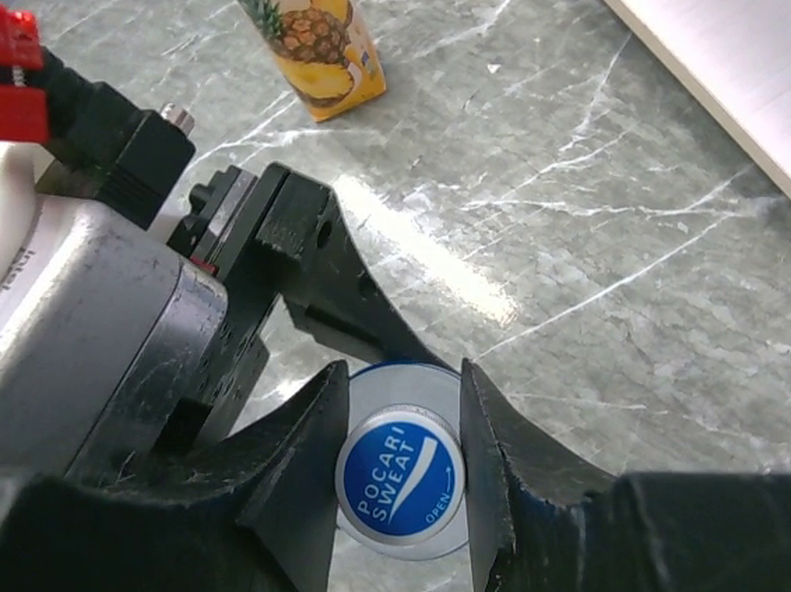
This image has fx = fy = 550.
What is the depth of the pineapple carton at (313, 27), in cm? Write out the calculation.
True span ≈ 6.7 cm
Edge pixels: (271, 50), (352, 7)
Span in the image = √((352 − 271)² + (50 − 7)²) = 92 px
Depth = focal length × true span / span in the image = 550 × 6.7 / 92 = 40.1 cm
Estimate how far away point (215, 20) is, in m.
0.54
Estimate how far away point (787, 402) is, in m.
0.36
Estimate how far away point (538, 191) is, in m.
0.43
